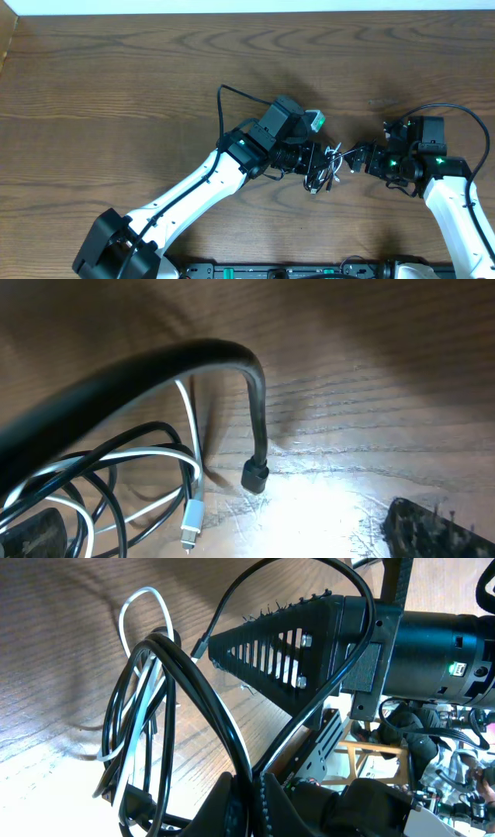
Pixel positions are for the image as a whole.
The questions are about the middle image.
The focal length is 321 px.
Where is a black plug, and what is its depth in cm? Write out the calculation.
Position in the image: (254, 476)
Edge pixels: (243, 472), (266, 479)
Size in pixels = √((266 - 243)² + (479 - 472)²) = 24 px
Real size ≈ 1.3 cm
Depth = focal length × real size / size in pixels = 321 × 1.3 / 24 = 17.4 cm
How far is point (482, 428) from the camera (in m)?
0.13
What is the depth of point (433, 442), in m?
0.14
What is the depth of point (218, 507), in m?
0.19
